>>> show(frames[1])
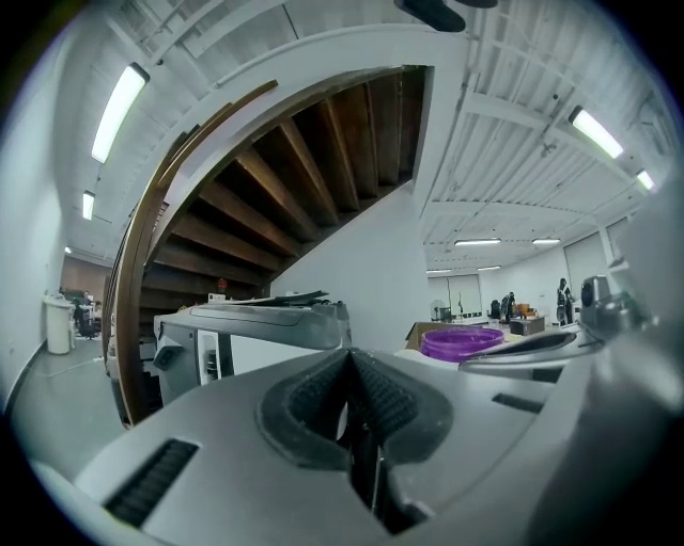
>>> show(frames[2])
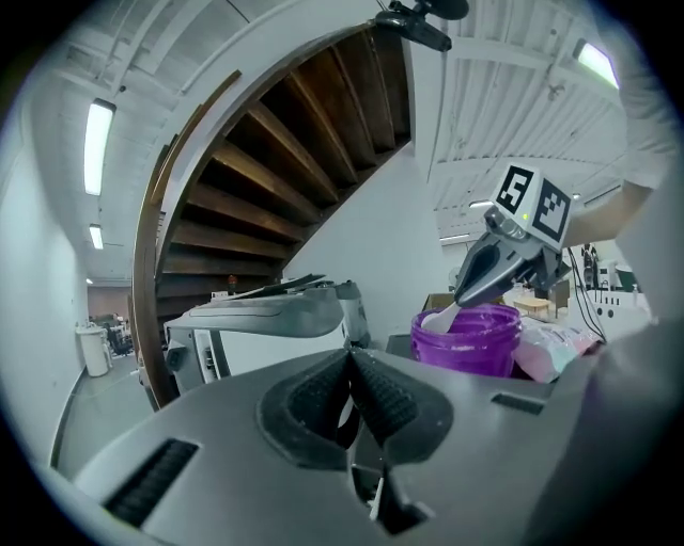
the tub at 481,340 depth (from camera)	5.3 inches
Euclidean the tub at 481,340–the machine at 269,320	15.7 inches
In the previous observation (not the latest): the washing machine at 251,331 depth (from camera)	13.6 inches
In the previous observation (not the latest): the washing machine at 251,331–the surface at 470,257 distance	199.9 inches
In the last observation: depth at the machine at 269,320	14.1 inches
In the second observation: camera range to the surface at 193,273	36.9 inches
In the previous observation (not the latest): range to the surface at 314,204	51.1 inches
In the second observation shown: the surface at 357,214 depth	59.5 inches
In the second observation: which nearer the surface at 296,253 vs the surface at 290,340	the surface at 290,340
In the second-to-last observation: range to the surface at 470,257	150.0 inches
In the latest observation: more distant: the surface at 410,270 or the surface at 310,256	the surface at 310,256
